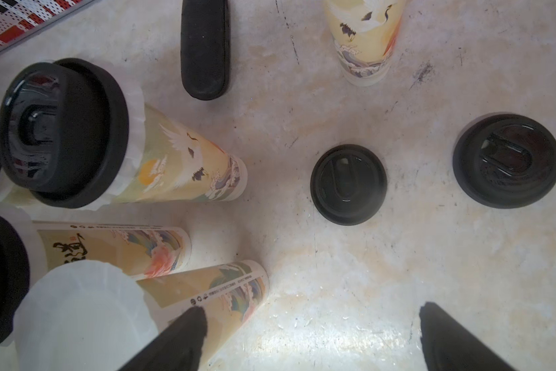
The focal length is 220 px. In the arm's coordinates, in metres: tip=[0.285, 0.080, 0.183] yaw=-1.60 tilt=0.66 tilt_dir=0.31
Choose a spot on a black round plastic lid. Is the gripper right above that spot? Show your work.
Black round plastic lid: at (349, 182)
Where the gripper would land: (350, 267)
Gap right in the image ≈ 0.003 m
Gap up in the image ≈ 0.091 m
Image right, in the arm's axes = (cos(yaw), sin(yaw)) = (cos(-1.60), sin(-1.60)) = (-0.029, -1.000)
Image up, in the arm's axes = (-sin(yaw), cos(yaw)) = (1.000, -0.029)
Move = gap right × image right + gap up × image up = 0.003 × (-0.029, -1.000) + 0.091 × (1.000, -0.029) = (0.091, -0.006) m
Target = tip + move = (0.285, 0.080) + (0.091, -0.006) = (0.376, 0.074) m
Length of the move = √(0.091² + (-0.006)²) = 0.091 m
Lined up (within 0.02 m)? 0.091 ≥ 0.02, so no
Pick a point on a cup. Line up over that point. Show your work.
Cup: at (91, 148)
Where the gripper would land: (350, 267)
Gap right in the image ≈ -0.133 m
Gap up in the image ≈ 0.082 m
Image right, in the arm's axes = (cos(yaw), sin(yaw)) = (cos(-1.60), sin(-1.60)) = (-0.029, -1.000)
Image up, in the arm's axes = (-sin(yaw), cos(yaw)) = (1.000, -0.029)
Move = gap right × image right + gap up × image up = -0.133 × (-0.029, -1.000) + 0.082 × (1.000, -0.029) = (0.086, 0.131) m
Target = tip + move = (0.285, 0.080) + (0.086, 0.131) = (0.371, 0.211) m
Length of the move = √(0.086² + 0.131²) = 0.157 m
Lined up already (within 0.02 m)? 0.157 ≥ 0.02, so no
